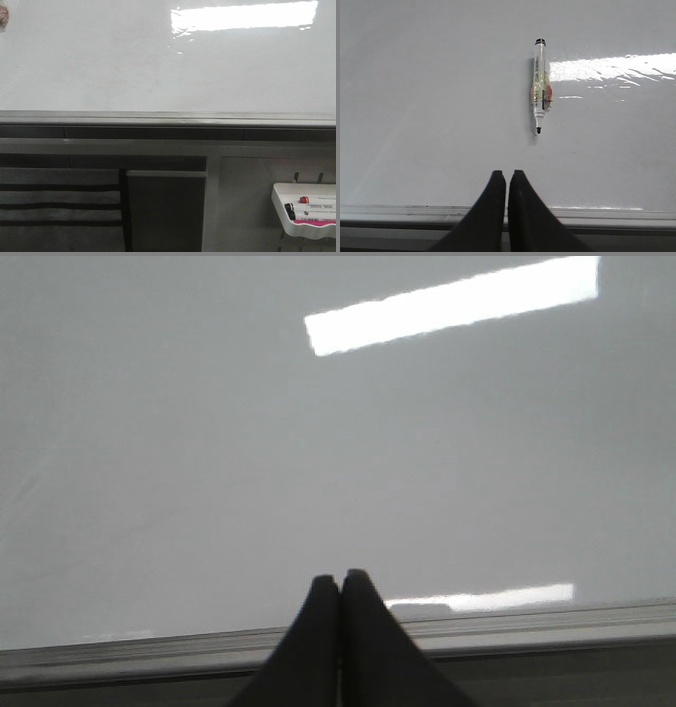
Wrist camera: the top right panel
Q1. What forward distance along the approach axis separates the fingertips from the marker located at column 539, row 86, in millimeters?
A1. 237

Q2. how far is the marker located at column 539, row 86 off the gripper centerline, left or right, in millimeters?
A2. 45 right

